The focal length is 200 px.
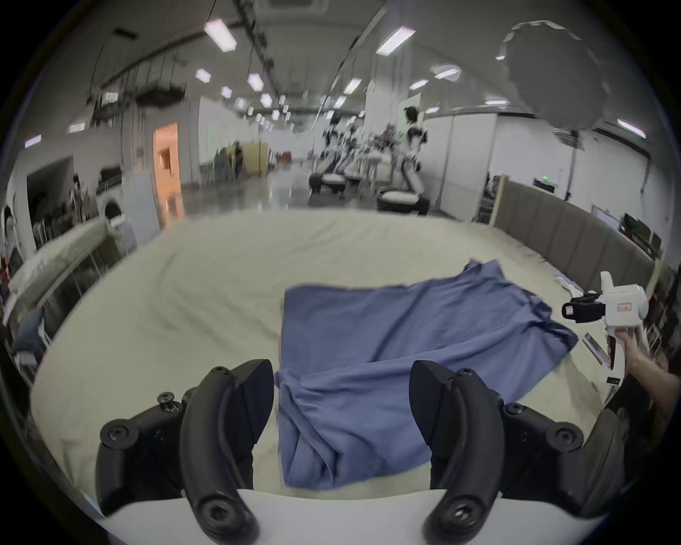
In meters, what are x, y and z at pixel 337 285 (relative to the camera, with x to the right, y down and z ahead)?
(-0.007, 0.025, 0.429)

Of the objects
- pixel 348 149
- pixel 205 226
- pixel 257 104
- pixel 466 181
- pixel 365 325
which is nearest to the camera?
pixel 365 325

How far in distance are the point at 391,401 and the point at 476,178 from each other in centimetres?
316.5

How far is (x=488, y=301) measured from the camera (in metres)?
0.405

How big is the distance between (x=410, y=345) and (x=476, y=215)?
115.65 inches

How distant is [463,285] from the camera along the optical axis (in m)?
0.441

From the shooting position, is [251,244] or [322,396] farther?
[251,244]

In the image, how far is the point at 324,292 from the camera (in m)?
0.382

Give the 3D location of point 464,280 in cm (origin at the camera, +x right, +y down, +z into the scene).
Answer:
(31.8, 1.7, 45.2)

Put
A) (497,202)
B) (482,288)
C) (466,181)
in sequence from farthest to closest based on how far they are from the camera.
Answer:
(466,181), (497,202), (482,288)

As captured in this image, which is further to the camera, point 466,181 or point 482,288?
point 466,181

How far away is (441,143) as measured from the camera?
2.863 m

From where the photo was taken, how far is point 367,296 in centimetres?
39.4

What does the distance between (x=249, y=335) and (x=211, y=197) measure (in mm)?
4883

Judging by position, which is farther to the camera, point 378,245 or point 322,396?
point 378,245

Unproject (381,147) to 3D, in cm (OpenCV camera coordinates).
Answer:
(52.7, -163.2, 225.3)

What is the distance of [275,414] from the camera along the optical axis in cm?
19.5

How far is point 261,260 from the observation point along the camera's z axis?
19.61 inches

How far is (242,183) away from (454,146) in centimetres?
566.4

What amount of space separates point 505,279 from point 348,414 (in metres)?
0.617

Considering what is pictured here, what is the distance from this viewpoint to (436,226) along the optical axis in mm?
899

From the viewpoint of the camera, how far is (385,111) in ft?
14.880

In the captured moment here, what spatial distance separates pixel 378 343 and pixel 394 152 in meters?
2.454
